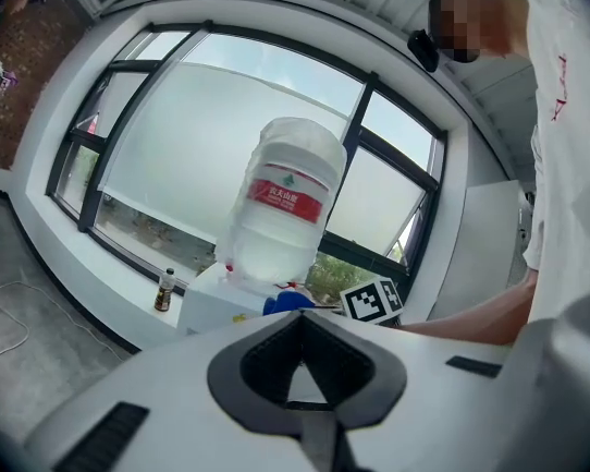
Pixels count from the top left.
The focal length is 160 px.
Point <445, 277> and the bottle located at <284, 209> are 1222 mm apart.
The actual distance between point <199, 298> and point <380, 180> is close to 1362 mm.
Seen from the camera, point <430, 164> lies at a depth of 1232 mm.
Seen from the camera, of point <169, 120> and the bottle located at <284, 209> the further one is point <169, 120>.
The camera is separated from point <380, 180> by 1177 mm.
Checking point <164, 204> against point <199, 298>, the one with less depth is point <199, 298>.
